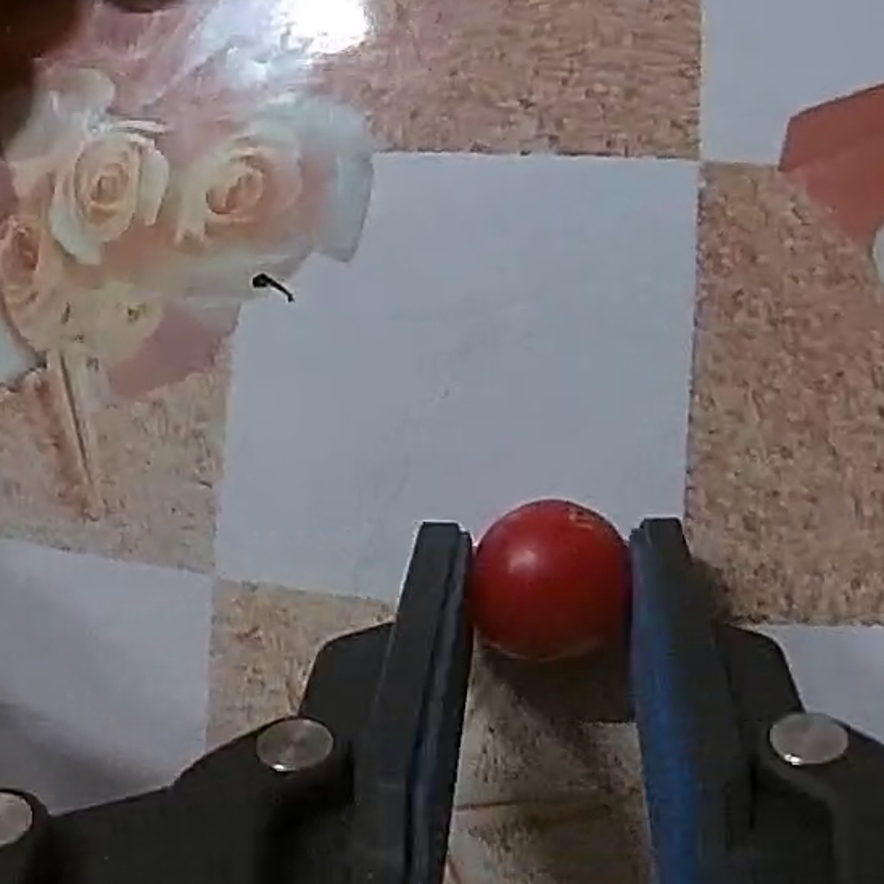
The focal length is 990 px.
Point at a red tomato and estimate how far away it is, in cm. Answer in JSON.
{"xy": [553, 562], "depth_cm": 11.2}
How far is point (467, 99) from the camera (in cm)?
14.4
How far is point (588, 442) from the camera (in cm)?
13.3
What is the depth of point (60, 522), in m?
0.140
